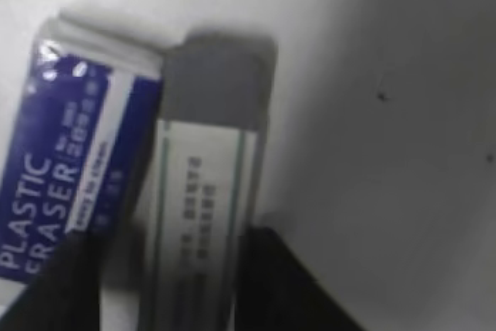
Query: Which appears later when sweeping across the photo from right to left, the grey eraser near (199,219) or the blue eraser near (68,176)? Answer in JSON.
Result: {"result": "the blue eraser"}
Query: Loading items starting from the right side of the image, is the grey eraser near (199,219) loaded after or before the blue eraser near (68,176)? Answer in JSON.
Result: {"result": "before"}
